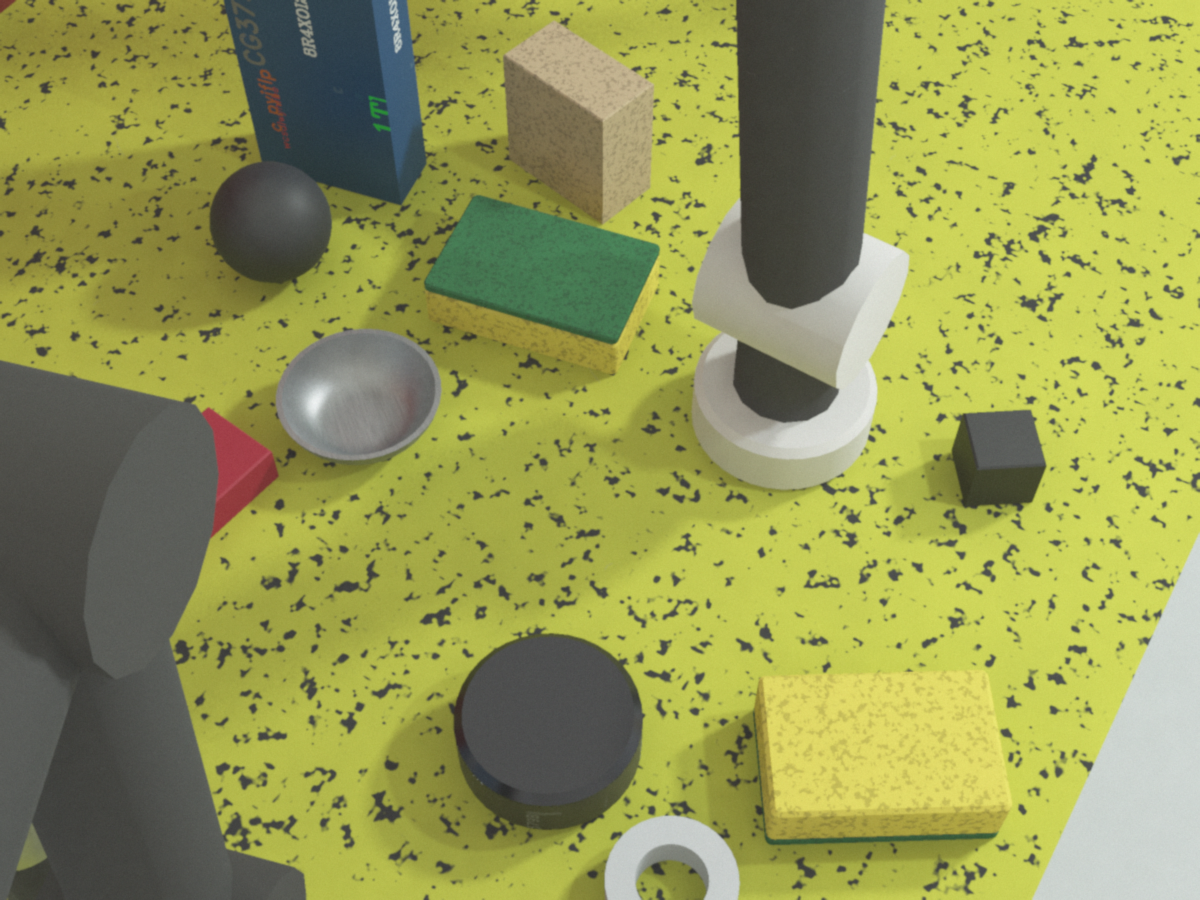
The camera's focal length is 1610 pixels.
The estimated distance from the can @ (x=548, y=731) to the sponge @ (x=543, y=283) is 265 mm.
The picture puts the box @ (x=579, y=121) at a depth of 888 mm.
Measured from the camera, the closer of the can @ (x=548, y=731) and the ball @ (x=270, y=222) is the can.
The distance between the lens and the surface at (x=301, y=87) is 895 mm.
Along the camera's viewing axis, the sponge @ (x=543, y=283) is 869 mm out.
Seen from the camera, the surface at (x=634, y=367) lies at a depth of 877 mm.
